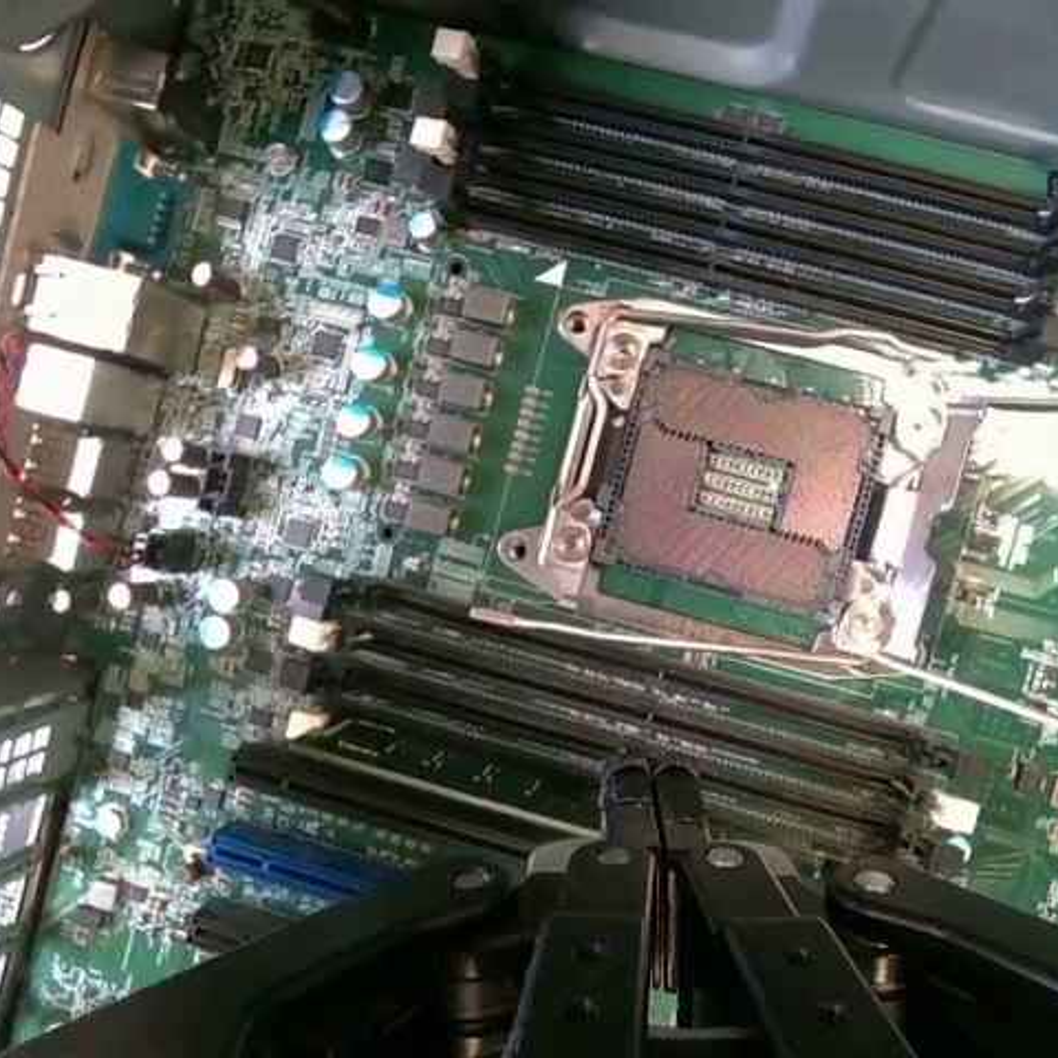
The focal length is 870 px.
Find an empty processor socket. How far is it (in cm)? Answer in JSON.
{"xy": [732, 472], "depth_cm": 20.5}
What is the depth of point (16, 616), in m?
0.20
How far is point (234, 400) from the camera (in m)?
0.21
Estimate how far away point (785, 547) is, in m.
0.20
